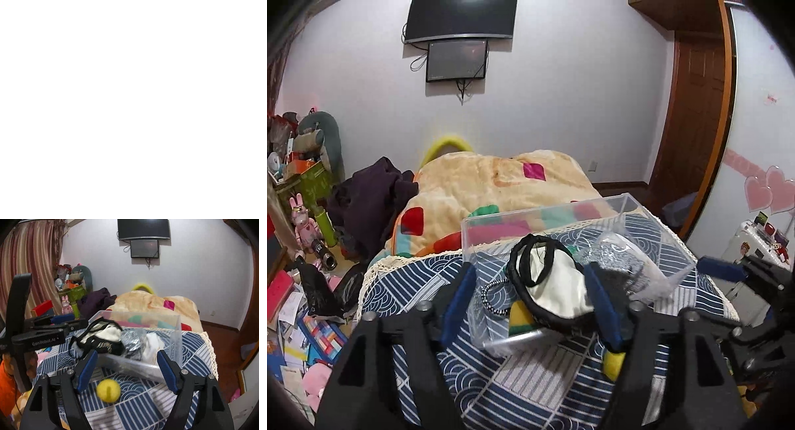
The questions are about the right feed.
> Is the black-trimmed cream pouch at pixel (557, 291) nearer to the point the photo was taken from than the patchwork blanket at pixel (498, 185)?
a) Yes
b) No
a
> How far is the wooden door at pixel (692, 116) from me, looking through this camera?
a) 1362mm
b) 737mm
a
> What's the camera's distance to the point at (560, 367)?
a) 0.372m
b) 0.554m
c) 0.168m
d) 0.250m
c
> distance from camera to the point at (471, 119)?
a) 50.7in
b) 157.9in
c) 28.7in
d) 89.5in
a
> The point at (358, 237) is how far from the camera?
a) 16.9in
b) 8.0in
a
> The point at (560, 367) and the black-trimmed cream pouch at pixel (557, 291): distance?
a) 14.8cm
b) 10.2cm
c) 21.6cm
b
